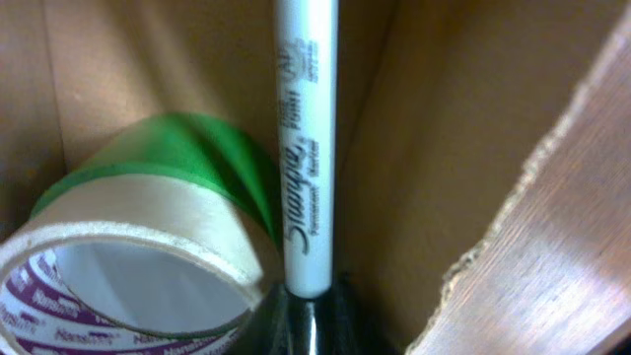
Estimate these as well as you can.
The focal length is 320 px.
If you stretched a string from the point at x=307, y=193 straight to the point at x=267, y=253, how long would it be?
about 1.4 in
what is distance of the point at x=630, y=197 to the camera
about 7.1 in
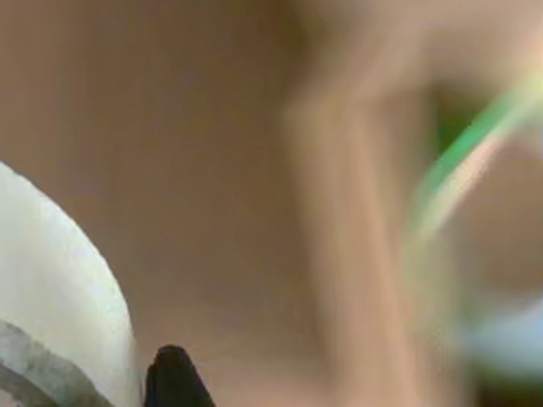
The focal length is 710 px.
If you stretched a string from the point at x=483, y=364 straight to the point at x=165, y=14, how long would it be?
about 7.8 in
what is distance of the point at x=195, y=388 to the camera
about 3.2 in
